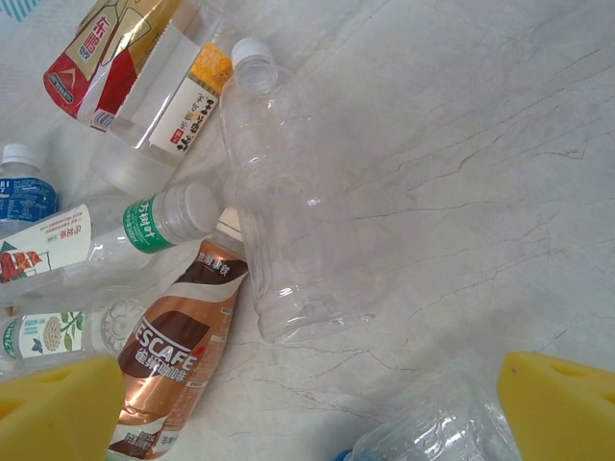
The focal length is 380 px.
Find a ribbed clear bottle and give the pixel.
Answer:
(432, 432)

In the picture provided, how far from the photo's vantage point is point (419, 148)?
0.750 ft

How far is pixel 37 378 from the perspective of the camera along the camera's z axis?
3.05 inches

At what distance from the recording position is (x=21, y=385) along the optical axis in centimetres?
7.4

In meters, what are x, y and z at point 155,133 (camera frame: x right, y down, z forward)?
(-0.109, -0.073, 0.277)

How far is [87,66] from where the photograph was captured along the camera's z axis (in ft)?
1.002

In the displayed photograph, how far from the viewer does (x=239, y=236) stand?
24.5cm

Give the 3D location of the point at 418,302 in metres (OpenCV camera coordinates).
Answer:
(0.065, 0.040, 0.213)

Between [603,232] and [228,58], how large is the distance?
259 millimetres

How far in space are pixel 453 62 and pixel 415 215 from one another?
0.097 m

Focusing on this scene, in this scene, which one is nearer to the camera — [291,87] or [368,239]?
[368,239]

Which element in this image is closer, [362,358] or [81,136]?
[362,358]

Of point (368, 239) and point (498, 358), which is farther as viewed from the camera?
point (368, 239)

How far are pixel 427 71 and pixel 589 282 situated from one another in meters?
0.149

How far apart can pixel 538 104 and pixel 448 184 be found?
0.205 ft

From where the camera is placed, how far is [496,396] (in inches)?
7.41

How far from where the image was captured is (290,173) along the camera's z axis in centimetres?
22.0

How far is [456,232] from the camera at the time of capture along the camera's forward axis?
210mm
